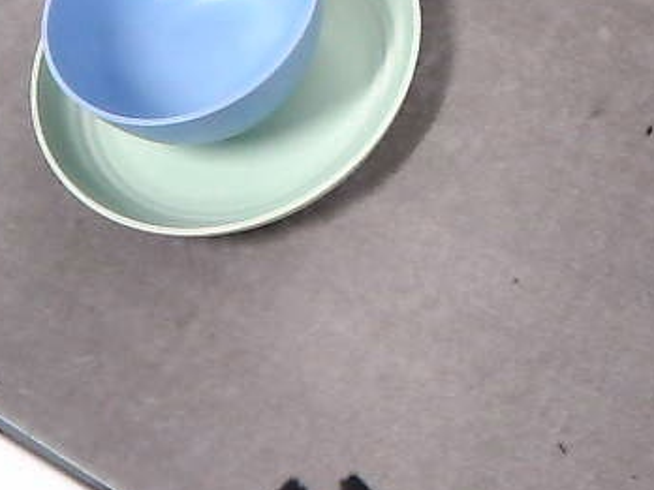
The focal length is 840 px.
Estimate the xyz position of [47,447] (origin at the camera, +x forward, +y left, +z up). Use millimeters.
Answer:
(385, 129, -94)

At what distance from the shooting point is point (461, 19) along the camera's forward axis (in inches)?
16.84

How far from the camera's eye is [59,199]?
439mm

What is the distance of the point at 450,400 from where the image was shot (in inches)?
13.93

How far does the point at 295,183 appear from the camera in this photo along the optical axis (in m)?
0.404

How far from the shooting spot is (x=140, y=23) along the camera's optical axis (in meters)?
0.443

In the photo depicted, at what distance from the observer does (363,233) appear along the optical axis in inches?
15.45

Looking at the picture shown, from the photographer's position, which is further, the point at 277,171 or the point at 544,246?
the point at 277,171

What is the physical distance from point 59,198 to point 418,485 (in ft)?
0.772

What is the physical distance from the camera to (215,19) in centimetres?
44.5

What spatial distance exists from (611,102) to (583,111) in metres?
0.013

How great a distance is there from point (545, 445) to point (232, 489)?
133 millimetres

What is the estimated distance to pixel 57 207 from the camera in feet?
1.434

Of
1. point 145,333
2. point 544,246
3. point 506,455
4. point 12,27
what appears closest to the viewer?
point 506,455

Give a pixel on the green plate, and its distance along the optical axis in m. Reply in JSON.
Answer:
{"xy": [342, 102], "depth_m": 0.416}

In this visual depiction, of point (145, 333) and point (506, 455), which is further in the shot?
point (145, 333)

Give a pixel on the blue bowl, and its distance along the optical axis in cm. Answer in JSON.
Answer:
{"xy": [183, 8], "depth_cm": 44.7}

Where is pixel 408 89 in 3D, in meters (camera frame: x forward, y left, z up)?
(0.418, -0.040, 0.076)

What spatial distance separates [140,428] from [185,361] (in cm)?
3.6
